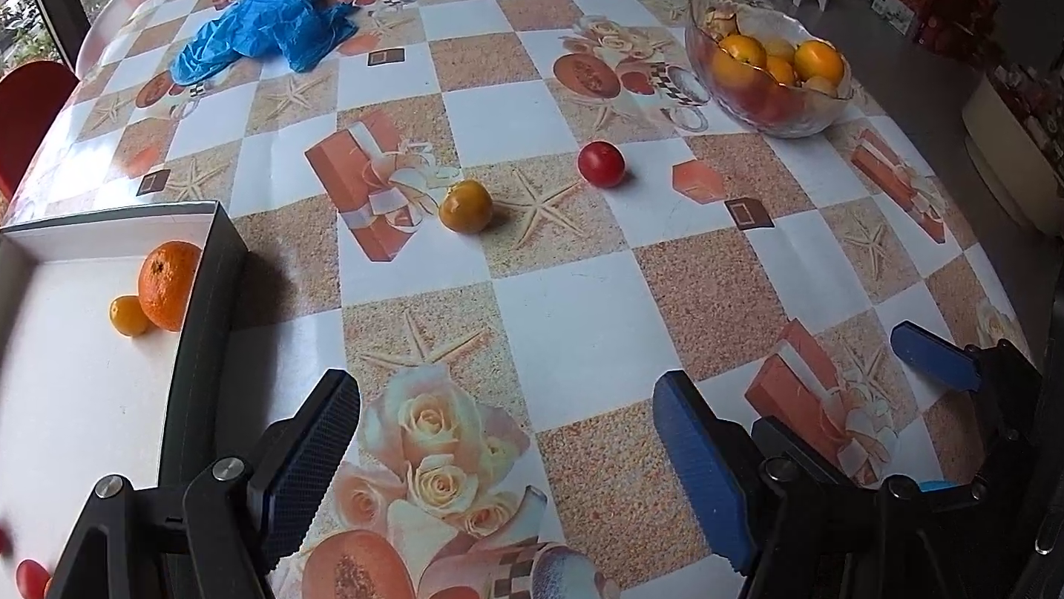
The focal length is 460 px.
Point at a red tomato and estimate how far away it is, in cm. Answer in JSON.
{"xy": [602, 164], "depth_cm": 21.1}
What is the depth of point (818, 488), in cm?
6.2
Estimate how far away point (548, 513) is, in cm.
14.0
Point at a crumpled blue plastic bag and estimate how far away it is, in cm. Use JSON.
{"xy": [264, 29], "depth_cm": 26.5}
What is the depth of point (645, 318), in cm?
18.3
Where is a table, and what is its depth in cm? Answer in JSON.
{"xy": [576, 311], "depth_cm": 18.5}
